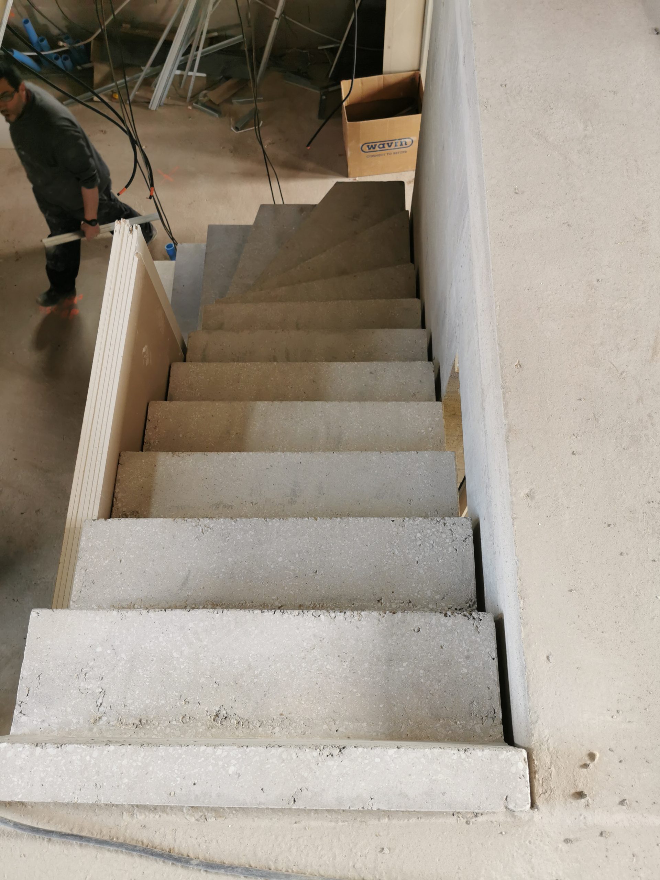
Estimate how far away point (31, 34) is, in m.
5.141
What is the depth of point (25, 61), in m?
4.980
